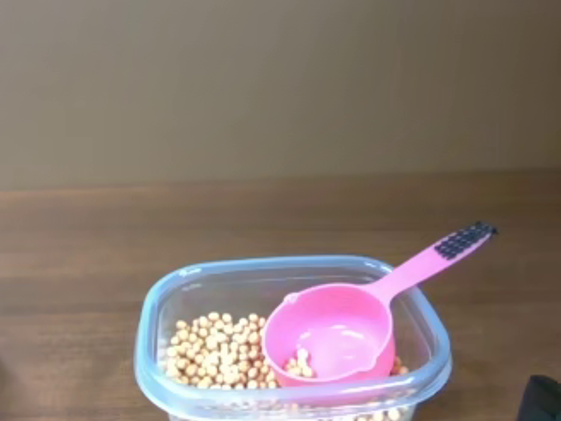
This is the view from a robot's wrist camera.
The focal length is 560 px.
the pink scoop @ x=334, y=339 z distance from camera: 0.34 m
point x=142, y=103 compared to point x=94, y=344, nearer: point x=94, y=344
further back: point x=472, y=411 or point x=296, y=165: point x=296, y=165
point x=543, y=344 z distance from camera: 0.40 m
foreground pick, point x=12, y=370 vs point x=103, y=115: point x=12, y=370
